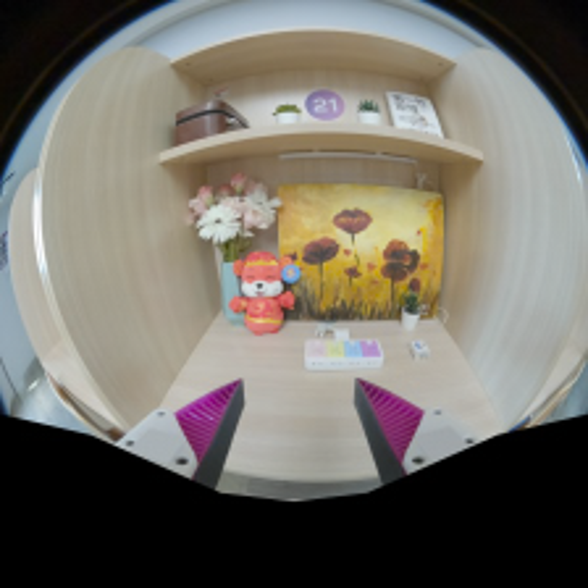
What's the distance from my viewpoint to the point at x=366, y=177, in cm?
59.3 cm.
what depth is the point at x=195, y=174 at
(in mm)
564 mm.
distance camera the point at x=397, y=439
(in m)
0.078 m.
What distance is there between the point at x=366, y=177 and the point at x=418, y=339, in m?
0.493 m.
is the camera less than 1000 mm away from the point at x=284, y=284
Yes.
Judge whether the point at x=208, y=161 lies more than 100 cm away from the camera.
No.
